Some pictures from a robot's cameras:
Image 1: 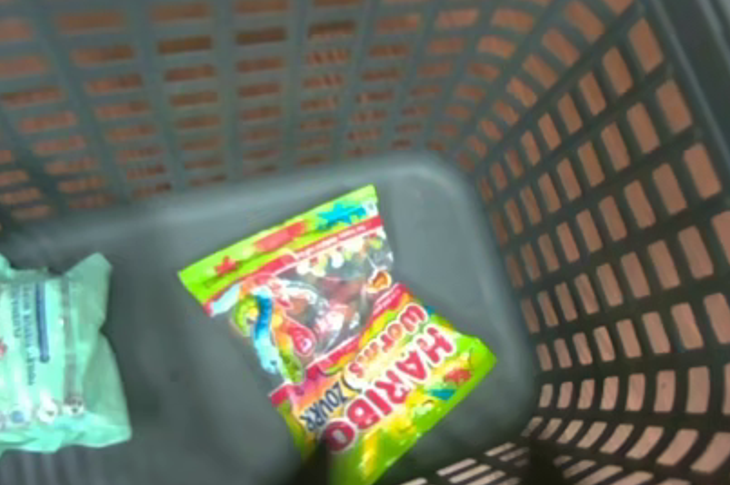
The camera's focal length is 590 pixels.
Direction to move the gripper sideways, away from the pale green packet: right.
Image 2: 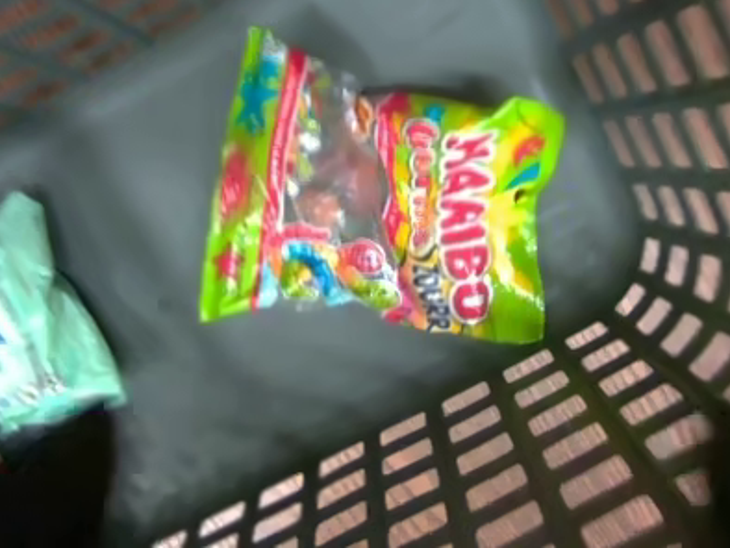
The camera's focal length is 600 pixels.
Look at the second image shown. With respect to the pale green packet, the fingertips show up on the right side of the frame.
